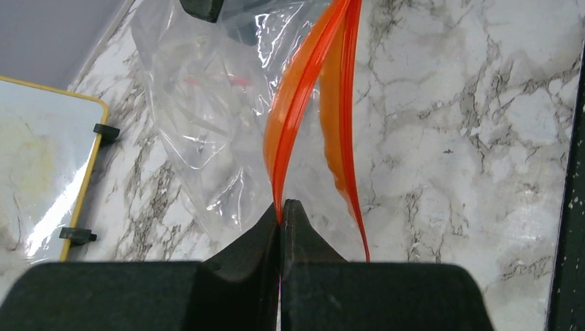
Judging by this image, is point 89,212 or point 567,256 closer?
point 567,256

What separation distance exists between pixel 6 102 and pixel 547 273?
612 mm

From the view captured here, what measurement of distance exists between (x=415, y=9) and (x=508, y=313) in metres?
0.335

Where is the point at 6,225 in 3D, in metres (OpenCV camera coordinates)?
(-0.330, 0.069, 0.369)

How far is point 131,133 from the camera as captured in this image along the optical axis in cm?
46.5

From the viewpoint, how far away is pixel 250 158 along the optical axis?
36.8 cm

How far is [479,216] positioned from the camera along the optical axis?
0.265 metres

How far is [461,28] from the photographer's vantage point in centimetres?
34.5

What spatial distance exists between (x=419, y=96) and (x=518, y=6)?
0.147 metres

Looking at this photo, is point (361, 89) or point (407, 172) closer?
point (407, 172)

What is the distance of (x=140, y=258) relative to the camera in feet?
1.216

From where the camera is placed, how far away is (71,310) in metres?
0.031

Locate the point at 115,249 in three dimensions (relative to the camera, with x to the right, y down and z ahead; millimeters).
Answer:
(-217, 103, 389)

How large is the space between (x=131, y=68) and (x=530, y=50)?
557mm

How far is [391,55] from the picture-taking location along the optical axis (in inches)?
14.30

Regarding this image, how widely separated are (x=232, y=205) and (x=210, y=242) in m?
0.046

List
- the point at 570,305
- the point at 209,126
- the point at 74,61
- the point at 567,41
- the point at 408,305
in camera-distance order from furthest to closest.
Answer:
the point at 74,61 → the point at 209,126 → the point at 567,41 → the point at 570,305 → the point at 408,305

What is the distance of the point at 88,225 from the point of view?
421 millimetres

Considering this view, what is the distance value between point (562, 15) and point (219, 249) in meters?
0.426

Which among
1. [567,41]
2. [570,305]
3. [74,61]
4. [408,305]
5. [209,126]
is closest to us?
[408,305]

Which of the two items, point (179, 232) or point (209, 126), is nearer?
point (179, 232)

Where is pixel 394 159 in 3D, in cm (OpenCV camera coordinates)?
(10.1, -0.6, 31.2)

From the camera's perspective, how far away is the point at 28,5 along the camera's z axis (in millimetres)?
519
